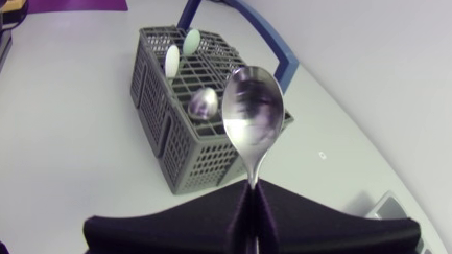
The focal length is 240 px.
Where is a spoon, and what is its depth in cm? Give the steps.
Position in the image: (252, 117)
Edges: (224, 127), (281, 127)
Apparent size = 281 - 224 = 57 px
Real size ≈ 2.6 cm
Depth = focal length · real size / apparent size = 240 · 2.6 / 57 = 10.9 cm
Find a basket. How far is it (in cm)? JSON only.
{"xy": [192, 112], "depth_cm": 22.5}
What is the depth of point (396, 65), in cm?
58.6
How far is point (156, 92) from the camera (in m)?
0.278
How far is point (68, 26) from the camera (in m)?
0.402
